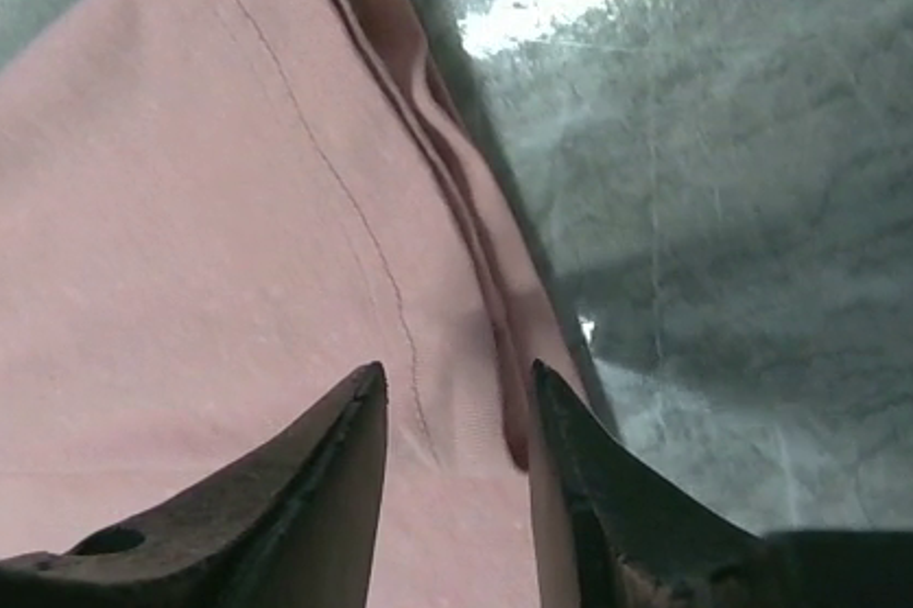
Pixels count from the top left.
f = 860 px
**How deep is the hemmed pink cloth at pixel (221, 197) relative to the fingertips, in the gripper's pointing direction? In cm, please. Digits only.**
4.8

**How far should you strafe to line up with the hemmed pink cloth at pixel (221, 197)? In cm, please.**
5.1 to the left

